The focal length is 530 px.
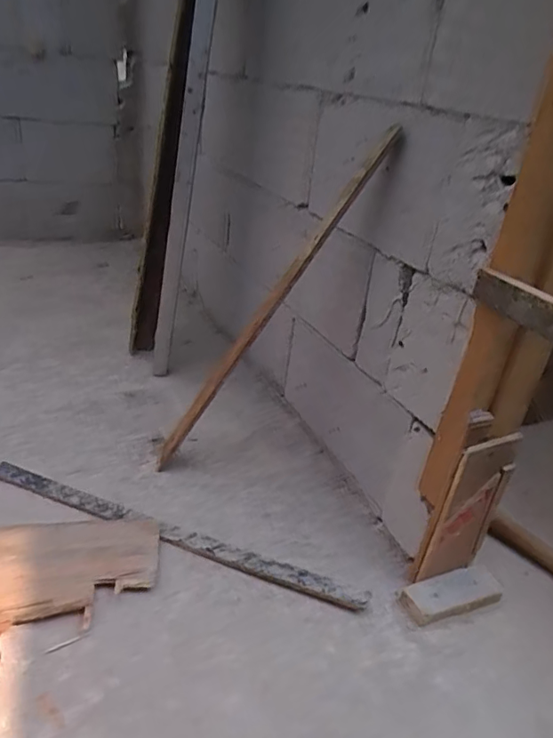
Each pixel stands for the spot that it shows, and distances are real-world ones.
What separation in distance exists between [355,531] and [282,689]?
29.5 centimetres

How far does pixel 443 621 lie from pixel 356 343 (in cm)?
43.4

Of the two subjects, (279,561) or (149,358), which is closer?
(279,561)

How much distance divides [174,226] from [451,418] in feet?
2.234

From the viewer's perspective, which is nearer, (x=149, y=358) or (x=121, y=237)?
(x=149, y=358)

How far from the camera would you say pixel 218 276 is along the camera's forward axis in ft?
4.991

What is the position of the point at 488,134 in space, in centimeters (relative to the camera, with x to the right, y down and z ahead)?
(23.8, -26.3, 59.3)

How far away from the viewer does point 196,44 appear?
2.985 ft

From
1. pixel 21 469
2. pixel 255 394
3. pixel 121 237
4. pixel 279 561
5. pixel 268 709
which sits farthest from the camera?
pixel 121 237

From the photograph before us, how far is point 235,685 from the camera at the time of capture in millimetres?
651

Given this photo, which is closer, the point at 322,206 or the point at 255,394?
the point at 322,206

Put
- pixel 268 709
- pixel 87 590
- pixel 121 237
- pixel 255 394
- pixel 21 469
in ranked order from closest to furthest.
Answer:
pixel 268 709 → pixel 87 590 → pixel 21 469 → pixel 255 394 → pixel 121 237

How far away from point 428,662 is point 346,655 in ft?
0.363

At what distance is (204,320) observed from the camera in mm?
1494

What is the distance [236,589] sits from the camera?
0.759m

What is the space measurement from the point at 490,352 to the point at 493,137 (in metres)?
0.240

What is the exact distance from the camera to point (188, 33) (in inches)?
34.10

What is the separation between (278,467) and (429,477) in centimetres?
36.1

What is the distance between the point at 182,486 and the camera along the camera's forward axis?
0.930 metres

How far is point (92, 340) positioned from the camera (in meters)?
1.480

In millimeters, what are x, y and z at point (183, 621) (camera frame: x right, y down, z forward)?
(-125, 339, 711)

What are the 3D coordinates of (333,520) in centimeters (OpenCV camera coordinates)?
(9.9, 26.1, 91.0)

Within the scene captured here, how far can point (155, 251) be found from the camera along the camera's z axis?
109.9cm
